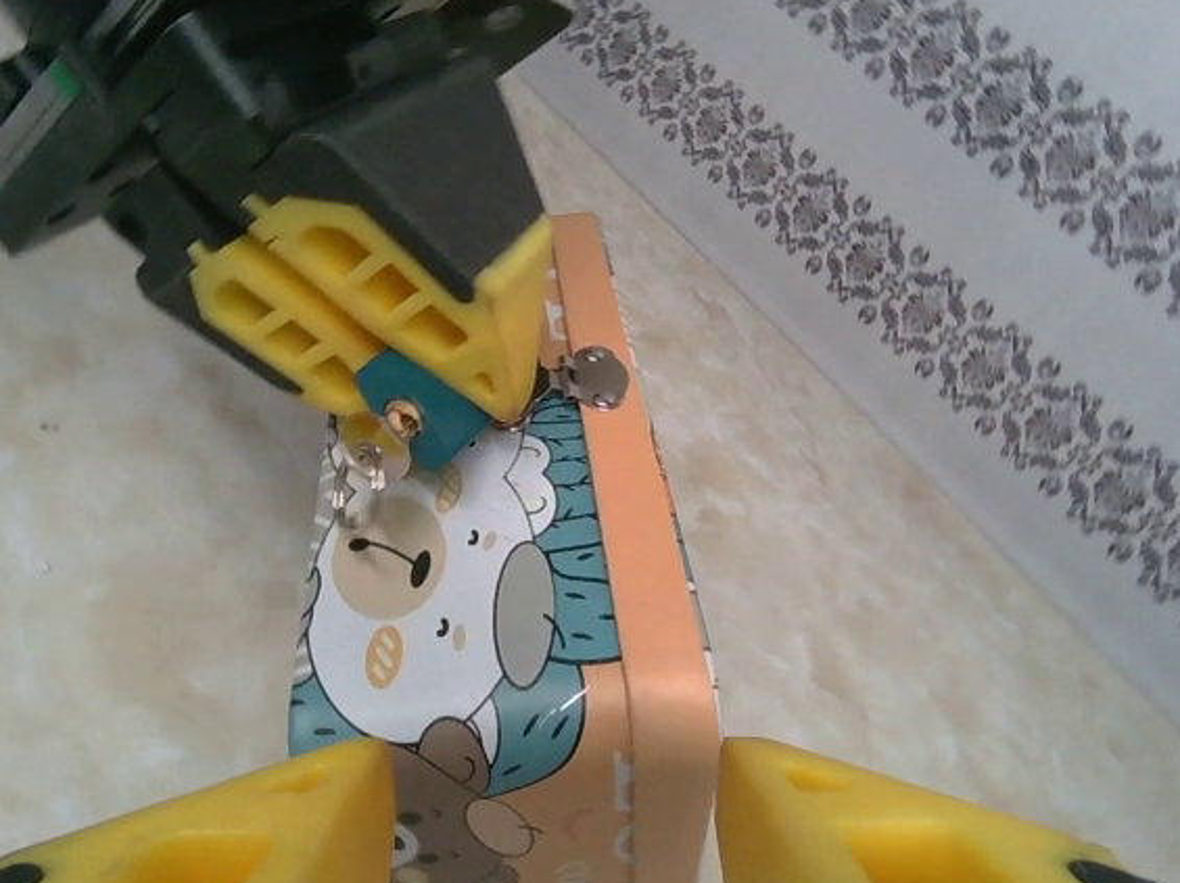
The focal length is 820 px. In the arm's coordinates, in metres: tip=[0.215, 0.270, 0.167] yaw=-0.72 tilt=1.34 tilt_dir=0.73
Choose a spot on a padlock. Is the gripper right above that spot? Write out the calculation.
Padlock: at (402, 403)
Going straight down, the gripper lands: below the image
Offset right in the image ≈ -0.024 m
Offset up in the image ≈ 0.079 m
Image right, in the arm's axes = (cos(yaw), sin(yaw)) = (cos(-0.72), sin(-0.72)) = (0.752, -0.659)
Image up, in the arm's axes = (-sin(yaw), cos(yaw)) = (0.659, 0.752)
Move = offset right × image right + offset up × image up = -0.024 × (0.752, -0.659) + 0.079 × (0.659, 0.752) = (0.034, 0.075) m
Target = tip + move = (0.215, 0.270) + (0.034, 0.075) = (0.249, 0.345) m
Length of the move = √(0.034² + 0.075²) = 0.082 m
Lined up (within 0.02 m)? 0.082 ≥ 0.02, so no
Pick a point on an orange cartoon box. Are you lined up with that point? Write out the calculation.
Orange cartoon box: at (615, 650)
Going straight down, the gripper lands: below the image
Offset right in the image ≈ 0.019 m
Offset up in the image ≈ 0.035 m
Image right, in the arm's axes = (cos(yaw), sin(yaw)) = (cos(-0.72), sin(-0.72)) = (0.752, -0.659)
Image up, in the arm's axes = (-sin(yaw), cos(yaw)) = (0.659, 0.752)
Move = offset right × image right + offset up × image up = 0.019 × (0.752, -0.659) + 0.035 × (0.659, 0.752) = (0.037, 0.014) m
Target = tip + move = (0.215, 0.270) + (0.037, 0.014) = (0.252, 0.284) m
Length of the move = √(0.037² + 0.014²) = 0.040 m
Lined up (within 0.02 m)? 0.040 ≥ 0.02, so no
